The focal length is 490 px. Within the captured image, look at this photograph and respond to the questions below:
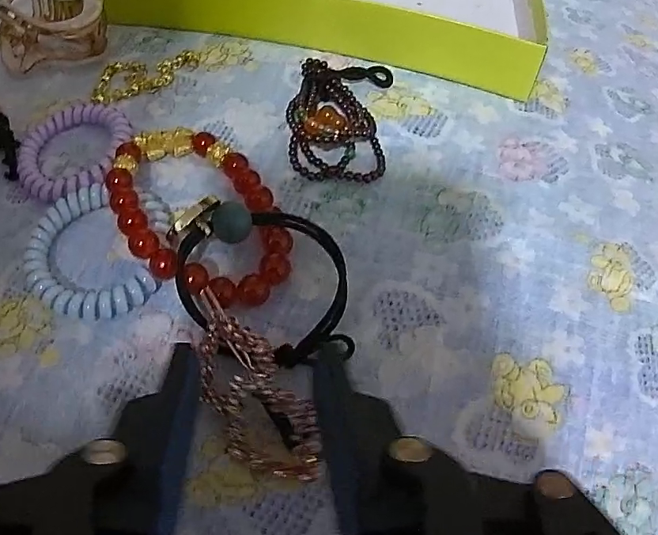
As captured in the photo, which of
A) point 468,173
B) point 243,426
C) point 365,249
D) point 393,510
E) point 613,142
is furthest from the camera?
point 613,142

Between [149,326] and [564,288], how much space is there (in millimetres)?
141

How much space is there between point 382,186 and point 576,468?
0.12m

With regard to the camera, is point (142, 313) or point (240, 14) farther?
point (240, 14)

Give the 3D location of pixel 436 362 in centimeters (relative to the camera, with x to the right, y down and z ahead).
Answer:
(3.3, 2.9, 14.3)

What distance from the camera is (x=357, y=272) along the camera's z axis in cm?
15.7

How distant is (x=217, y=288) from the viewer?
141mm

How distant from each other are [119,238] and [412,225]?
0.336 ft

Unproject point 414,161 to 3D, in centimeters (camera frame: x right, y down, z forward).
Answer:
(3.4, -4.1, 18.6)

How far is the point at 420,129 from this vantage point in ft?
0.65

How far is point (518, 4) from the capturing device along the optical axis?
0.26 meters

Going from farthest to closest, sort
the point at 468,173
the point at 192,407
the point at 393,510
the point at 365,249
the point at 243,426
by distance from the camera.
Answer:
the point at 468,173
the point at 365,249
the point at 243,426
the point at 192,407
the point at 393,510

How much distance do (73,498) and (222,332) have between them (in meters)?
0.07

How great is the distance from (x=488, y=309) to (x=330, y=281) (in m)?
0.05

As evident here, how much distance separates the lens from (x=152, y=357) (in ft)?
0.45

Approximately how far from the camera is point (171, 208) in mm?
165

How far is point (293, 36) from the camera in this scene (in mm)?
225

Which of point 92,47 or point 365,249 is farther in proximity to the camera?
point 92,47

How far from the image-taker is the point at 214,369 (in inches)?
5.27

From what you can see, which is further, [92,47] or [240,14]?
[240,14]

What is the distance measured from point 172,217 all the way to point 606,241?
168mm

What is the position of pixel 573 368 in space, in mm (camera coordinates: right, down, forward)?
(81, 33, 143)

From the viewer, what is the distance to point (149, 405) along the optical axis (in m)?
0.09
